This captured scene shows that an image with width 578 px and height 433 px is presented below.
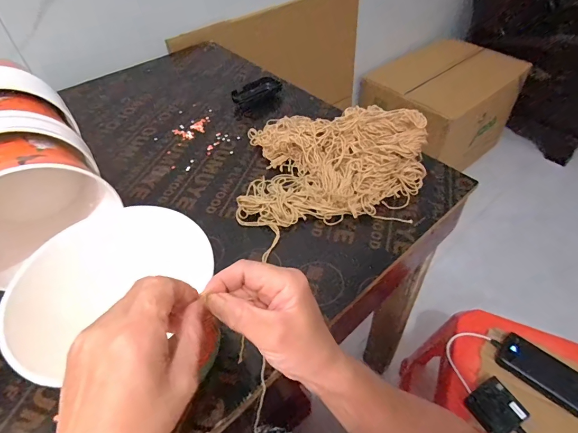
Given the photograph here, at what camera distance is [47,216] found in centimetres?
51.3

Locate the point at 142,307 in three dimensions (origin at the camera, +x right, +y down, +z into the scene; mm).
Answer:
(-88, 55, 219)

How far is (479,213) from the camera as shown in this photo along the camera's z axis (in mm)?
1570

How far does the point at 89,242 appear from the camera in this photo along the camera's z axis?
33.7 centimetres

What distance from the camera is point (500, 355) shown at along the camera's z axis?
26.95 inches

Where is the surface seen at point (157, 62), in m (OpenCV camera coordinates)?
(-0.338, -0.401, 0.911)

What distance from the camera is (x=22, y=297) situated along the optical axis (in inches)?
11.59

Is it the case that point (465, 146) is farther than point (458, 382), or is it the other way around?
point (465, 146)

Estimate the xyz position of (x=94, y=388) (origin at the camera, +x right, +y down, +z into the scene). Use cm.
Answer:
(-10.7, 9.5, 20.3)

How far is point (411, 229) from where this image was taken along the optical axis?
49.5 cm

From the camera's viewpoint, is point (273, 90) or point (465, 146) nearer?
point (273, 90)

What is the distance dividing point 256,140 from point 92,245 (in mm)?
362

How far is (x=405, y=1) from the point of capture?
161.1 centimetres

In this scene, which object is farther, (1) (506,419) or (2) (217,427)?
(1) (506,419)

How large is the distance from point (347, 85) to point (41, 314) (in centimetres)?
153.3

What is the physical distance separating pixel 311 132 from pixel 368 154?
0.346 ft

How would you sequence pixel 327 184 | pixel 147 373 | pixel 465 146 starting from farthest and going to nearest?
pixel 465 146 → pixel 327 184 → pixel 147 373

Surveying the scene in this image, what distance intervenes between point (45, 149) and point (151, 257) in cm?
22.4

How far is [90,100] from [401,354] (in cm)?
124.6

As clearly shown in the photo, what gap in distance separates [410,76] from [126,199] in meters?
1.575

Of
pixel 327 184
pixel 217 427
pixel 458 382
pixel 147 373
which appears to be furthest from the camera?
pixel 458 382

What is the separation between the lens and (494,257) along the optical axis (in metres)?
1.647

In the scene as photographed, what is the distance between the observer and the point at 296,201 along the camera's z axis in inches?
20.52
